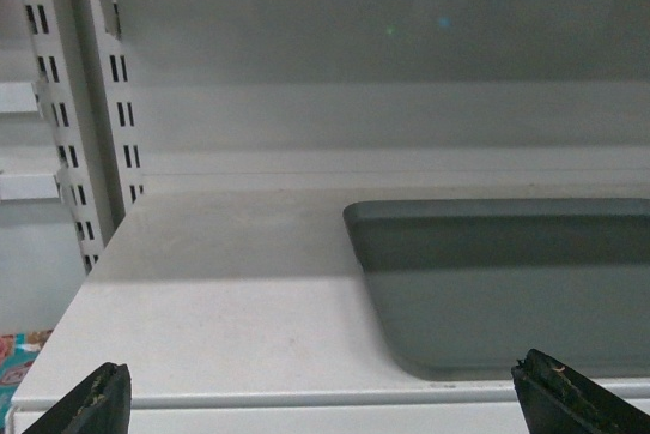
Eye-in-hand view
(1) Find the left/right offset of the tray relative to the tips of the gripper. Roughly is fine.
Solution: 5in right
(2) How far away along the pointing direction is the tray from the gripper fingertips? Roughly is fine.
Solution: 9in
